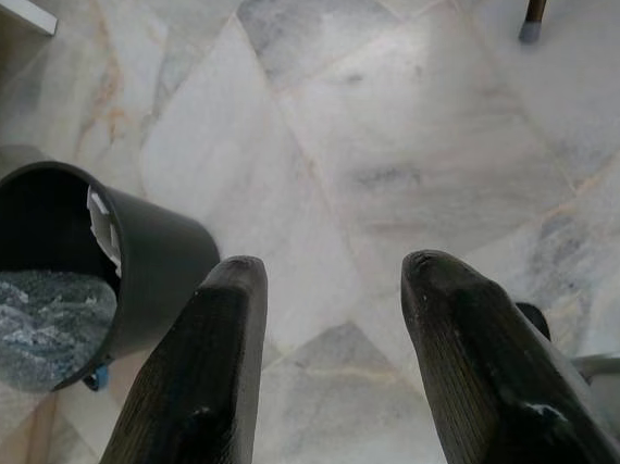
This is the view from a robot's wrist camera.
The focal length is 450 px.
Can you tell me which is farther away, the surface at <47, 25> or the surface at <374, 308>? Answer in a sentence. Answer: The surface at <47, 25> is the more distant one.
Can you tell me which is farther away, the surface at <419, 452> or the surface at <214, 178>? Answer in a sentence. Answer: The surface at <214, 178> is the more distant one.
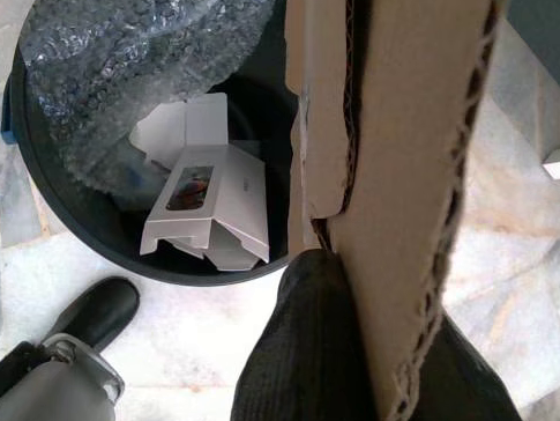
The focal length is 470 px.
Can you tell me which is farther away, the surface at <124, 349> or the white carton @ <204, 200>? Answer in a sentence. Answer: The surface at <124, 349> is the more distant one.
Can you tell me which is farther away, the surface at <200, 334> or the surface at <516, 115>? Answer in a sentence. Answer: The surface at <516, 115> is the more distant one.
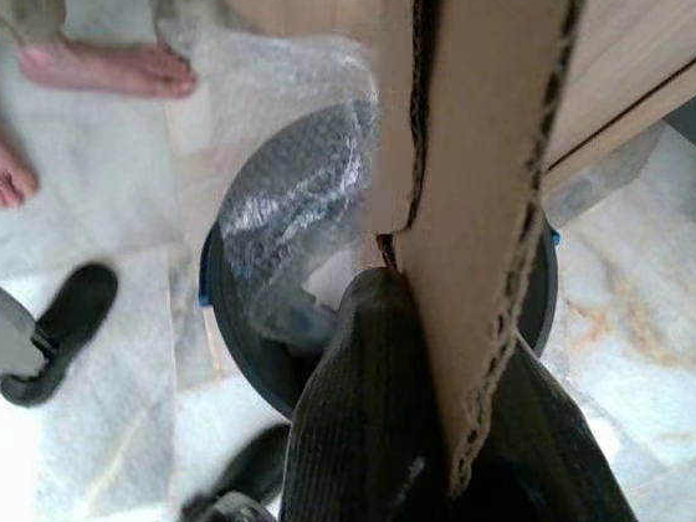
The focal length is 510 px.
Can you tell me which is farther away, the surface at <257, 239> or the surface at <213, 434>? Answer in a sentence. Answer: The surface at <213, 434> is the more distant one.
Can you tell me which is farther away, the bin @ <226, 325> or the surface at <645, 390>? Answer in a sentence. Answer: The surface at <645, 390> is the more distant one.
